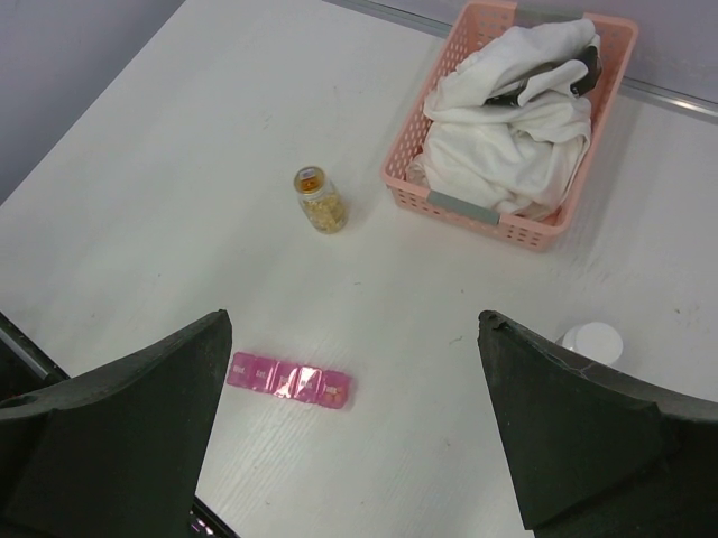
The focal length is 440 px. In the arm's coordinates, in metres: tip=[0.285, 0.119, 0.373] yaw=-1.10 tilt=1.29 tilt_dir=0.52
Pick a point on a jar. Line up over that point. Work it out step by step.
Jar: at (320, 201)
Spot straight below the gripper: (419, 409)
Gap right in the picture: about -0.096 m
Gap up in the picture: about 0.226 m
Picture right, in the arm's axes = (cos(yaw), sin(yaw)) = (cos(-1.10), sin(-1.10)) = (0.454, -0.891)
Picture up, in the arm's axes = (-sin(yaw), cos(yaw)) = (0.891, 0.454)
Move = gap right * picture right + gap up * picture up = -0.096 * (0.454, -0.891) + 0.226 * (0.891, 0.454) = (0.158, 0.188) m
Target = tip + move = (0.285, 0.119) + (0.158, 0.188) = (0.443, 0.307) m
Distance to move = sqrt(0.158^2 + 0.188^2) = 0.246 m
Already lined up (within 0.02 m)? 0.246 >= 0.02, so no
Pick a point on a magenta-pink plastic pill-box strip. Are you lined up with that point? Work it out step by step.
Magenta-pink plastic pill-box strip: at (260, 374)
Spot straight below the gripper: (419, 409)
Gap right in the picture: about -0.177 m
Gap up in the picture: about 0.041 m
Picture right, in the arm's axes = (cos(yaw), sin(yaw)) = (cos(-1.10), sin(-1.10)) = (0.454, -0.891)
Picture up, in the arm's axes = (-sin(yaw), cos(yaw)) = (0.891, 0.454)
Move = gap right * picture right + gap up * picture up = -0.177 * (0.454, -0.891) + 0.041 * (0.891, 0.454) = (-0.044, 0.176) m
Target = tip + move = (0.285, 0.119) + (-0.044, 0.176) = (0.241, 0.295) m
Distance to move = sqrt((-0.044)^2 + 0.176^2) = 0.181 m
Lined up (within 0.02 m)? 0.181 >= 0.02, so no
